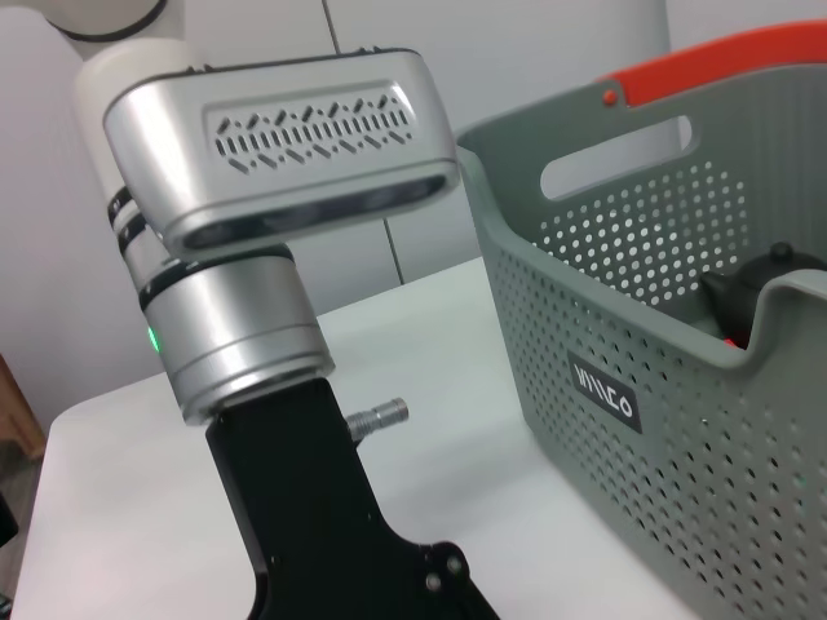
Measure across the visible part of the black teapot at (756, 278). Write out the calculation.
Actual size ≈ 6.4 cm
Edge pixels: (716, 318), (790, 246)
Size in the image = √((790 − 716)² + (318 − 246)²) = 103 px
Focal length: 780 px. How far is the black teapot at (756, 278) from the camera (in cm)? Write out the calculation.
Depth = focal length × actual size ÷ size in the image = 780 × 6.4 ÷ 103 = 48.5 cm
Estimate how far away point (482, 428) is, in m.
0.518
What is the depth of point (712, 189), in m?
0.529
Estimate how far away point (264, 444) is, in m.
0.254
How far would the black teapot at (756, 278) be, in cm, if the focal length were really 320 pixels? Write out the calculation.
Depth = focal length × actual size ÷ size in the image = 320 × 6.4 ÷ 103 = 19.9 cm
